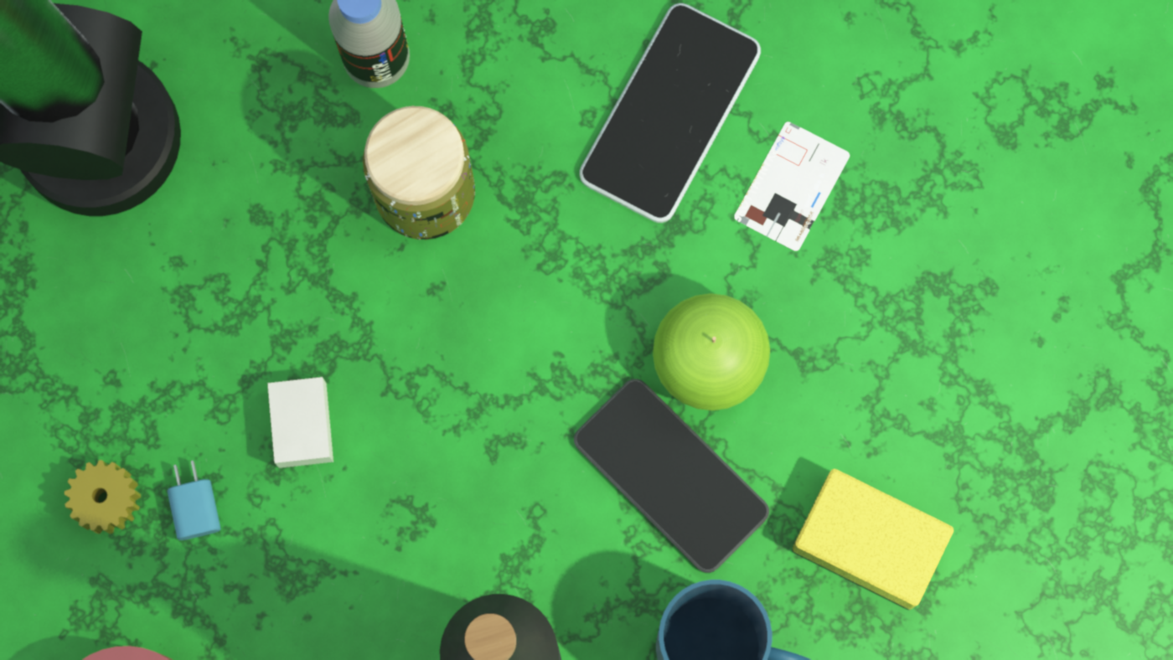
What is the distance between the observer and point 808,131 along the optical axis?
5.996ft

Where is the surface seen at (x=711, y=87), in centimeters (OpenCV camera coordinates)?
(9.4, -18.2, 182.8)

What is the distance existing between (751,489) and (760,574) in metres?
0.062

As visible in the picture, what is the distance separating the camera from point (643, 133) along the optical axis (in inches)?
71.69

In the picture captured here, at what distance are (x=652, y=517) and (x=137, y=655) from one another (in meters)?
0.377

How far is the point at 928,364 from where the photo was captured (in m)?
1.792

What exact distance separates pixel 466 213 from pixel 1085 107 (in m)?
0.471

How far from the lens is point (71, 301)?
5.929ft

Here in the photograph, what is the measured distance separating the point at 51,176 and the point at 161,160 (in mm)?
84

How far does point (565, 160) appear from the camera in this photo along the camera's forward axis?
71.88 inches

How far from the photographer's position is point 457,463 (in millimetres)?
1780

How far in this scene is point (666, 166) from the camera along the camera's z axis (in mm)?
1816

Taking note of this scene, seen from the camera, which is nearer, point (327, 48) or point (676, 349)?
point (676, 349)

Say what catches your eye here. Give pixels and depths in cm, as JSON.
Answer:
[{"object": "card", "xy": [792, 186], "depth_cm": 181.9}, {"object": "sponge", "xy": [872, 539], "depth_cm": 172.6}]

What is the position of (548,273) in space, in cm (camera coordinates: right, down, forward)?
(-2.8, -4.2, 180.8)

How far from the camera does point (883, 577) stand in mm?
1720
